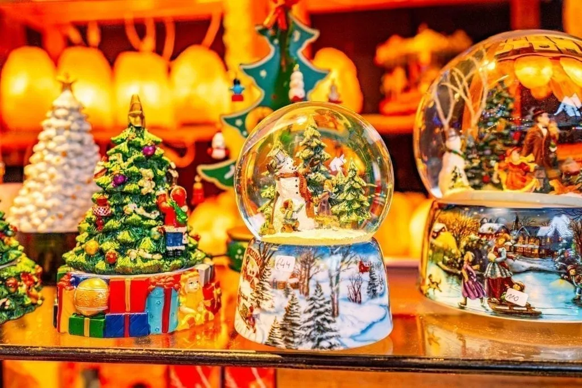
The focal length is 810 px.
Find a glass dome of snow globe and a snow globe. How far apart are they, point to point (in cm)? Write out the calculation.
Glass dome of snow globe: pixel (314, 176), depth ≈ 47.9 cm
Snow globe: pixel (313, 229), depth ≈ 48.2 cm
Difference across the image ≈ 3.1 cm
Depth difference = 48.2 − 47.9 = 0.3 cm
Straight-line distance = √(difference across the image² + depth difference²) = √(3.1² + 0.3²) = 3.1 cm
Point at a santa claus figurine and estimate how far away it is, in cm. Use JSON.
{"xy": [174, 219], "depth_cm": 49.8}
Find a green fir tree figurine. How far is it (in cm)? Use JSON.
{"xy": [136, 210], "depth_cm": 49.3}
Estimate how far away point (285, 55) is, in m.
0.604
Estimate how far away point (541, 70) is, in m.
0.540
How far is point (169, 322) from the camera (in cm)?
48.4
